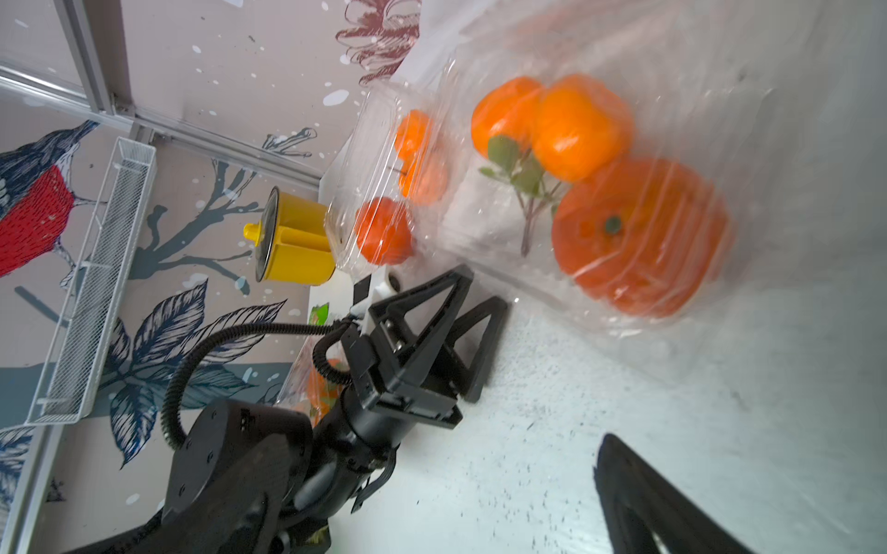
* **the large orange at (383, 214) left/right of gripper:** Left
* **the large orange at (383, 214) offset from the fingertips along pointing direction:** 0.272 m
